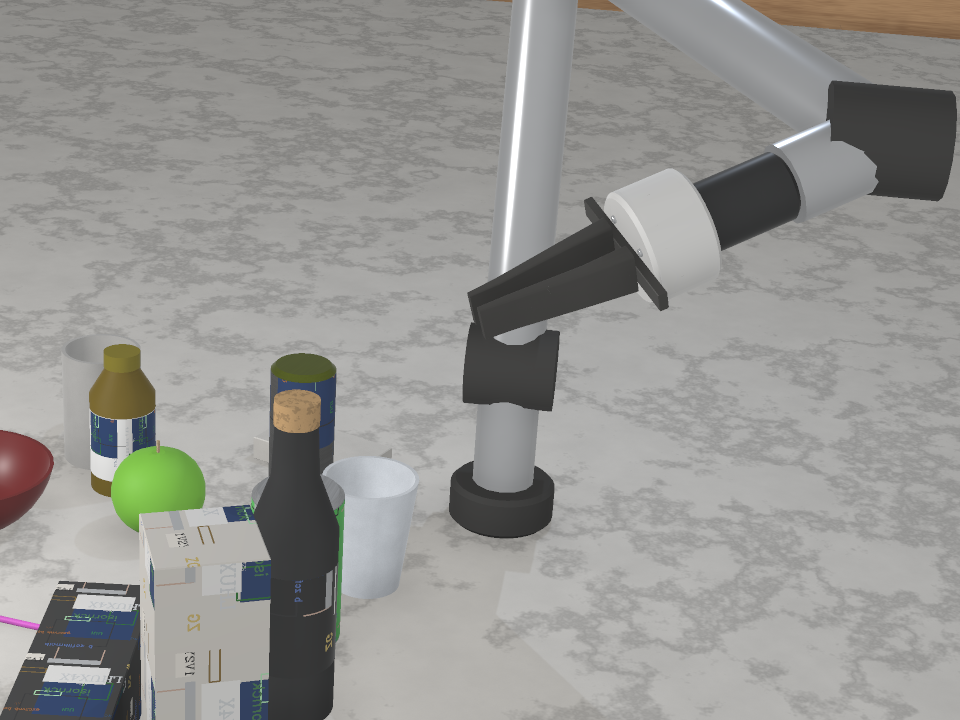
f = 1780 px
3D distance between the cup @ [374, 522] and the bottle @ [299, 564] (feet): 0.6
3D distance between point [398, 608] and point [856, 437] (feet): 1.8
3D distance between point [739, 254] and point [132, 710] (feet): 3.9
3D distance between point [192, 343] and point [355, 551] (feet): 1.7
range offset point [739, 254] behind the cup @ [374, 522] (feet): 2.7
sensor-to-point [355, 551] distance (feet): 4.4
